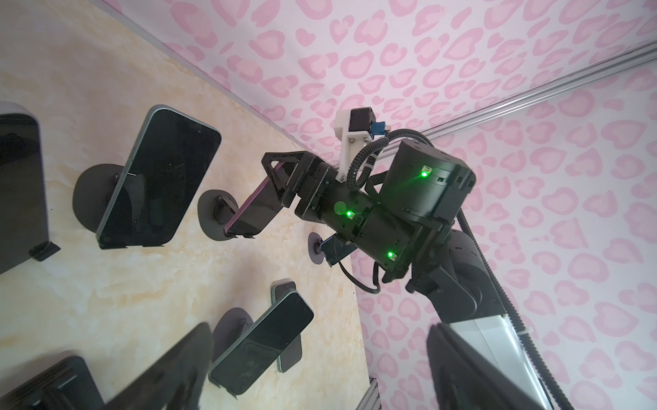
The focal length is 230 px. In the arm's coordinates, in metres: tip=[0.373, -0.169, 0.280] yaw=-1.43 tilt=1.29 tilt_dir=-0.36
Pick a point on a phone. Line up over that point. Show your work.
Phone: pixel (256, 206)
Where the gripper would land: (64, 348)
Error right in the image ≈ 0.111 m
Error up in the image ≈ 0.167 m
Image right, in the arm's axes = (cos(yaw), sin(yaw)) = (cos(-1.43), sin(-1.43)) = (0.140, -0.990)
Image up, in the arm's axes = (-sin(yaw), cos(yaw)) = (0.990, 0.140)
Move = error right * image right + error up * image up = 0.111 * (0.140, -0.990) + 0.167 * (0.990, 0.140) = (0.181, -0.087) m
Goal = tip + move = (0.373, -0.169) + (0.181, -0.087) = (0.554, -0.256) m
Distance to move = sqrt(0.181^2 + (-0.087)^2) = 0.201 m
Lined up before moving (within 0.02 m)? 0.201 >= 0.02, so no
